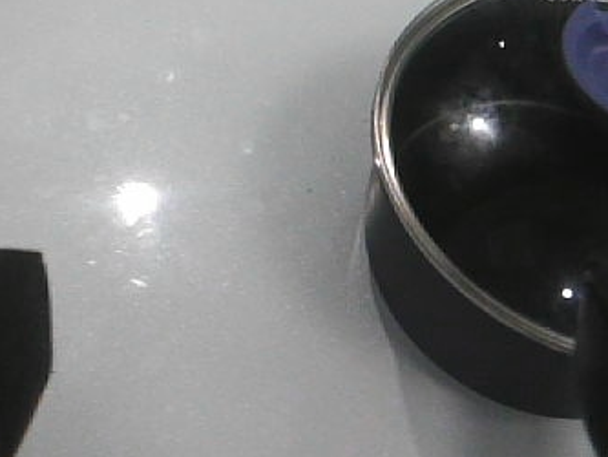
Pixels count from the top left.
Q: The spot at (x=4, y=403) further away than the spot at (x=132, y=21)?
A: No.
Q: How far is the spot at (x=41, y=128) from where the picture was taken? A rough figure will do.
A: 17in.
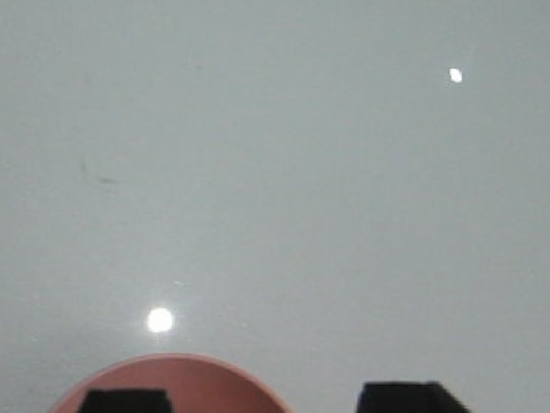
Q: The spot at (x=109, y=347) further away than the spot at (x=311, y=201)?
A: No.
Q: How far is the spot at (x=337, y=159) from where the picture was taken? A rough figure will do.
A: 21in.
